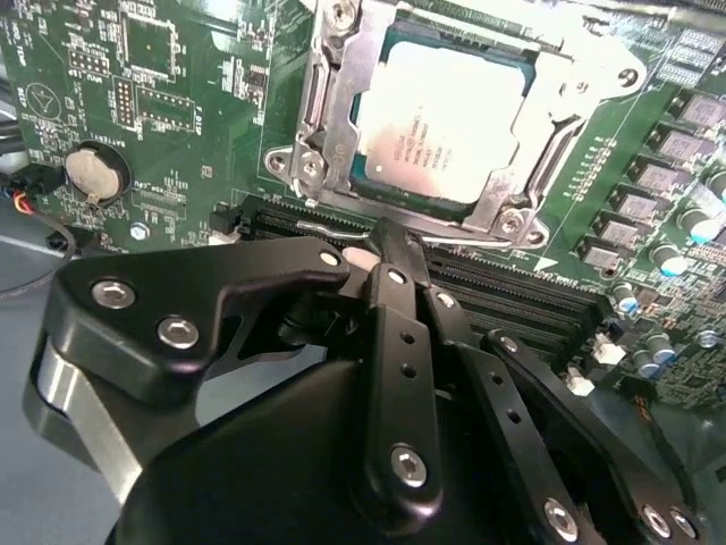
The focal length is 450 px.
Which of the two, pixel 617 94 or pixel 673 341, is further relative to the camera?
pixel 673 341

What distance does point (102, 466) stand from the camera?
66 mm

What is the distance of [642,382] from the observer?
0.640 feet

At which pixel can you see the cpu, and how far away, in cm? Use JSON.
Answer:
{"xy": [446, 122], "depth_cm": 13.4}

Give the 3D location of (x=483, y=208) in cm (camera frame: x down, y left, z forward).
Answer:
(-2.1, -4.1, 15.0)

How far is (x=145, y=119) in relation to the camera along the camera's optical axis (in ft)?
0.509

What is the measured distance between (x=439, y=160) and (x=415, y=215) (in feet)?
0.076

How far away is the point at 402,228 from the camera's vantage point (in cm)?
15.7

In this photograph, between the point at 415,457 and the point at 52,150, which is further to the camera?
the point at 52,150

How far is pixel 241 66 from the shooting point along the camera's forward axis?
14.0 cm

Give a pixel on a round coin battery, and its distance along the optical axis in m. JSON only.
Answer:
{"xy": [89, 172], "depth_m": 0.164}

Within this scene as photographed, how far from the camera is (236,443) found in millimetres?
62

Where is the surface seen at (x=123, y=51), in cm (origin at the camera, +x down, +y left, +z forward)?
(-7.0, 7.7, 14.3)

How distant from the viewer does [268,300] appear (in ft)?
0.313

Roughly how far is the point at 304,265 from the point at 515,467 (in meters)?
0.060

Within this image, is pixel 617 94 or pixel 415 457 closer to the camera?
pixel 415 457

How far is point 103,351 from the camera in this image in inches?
2.57

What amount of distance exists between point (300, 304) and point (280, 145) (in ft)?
0.235

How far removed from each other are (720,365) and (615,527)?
0.148 meters
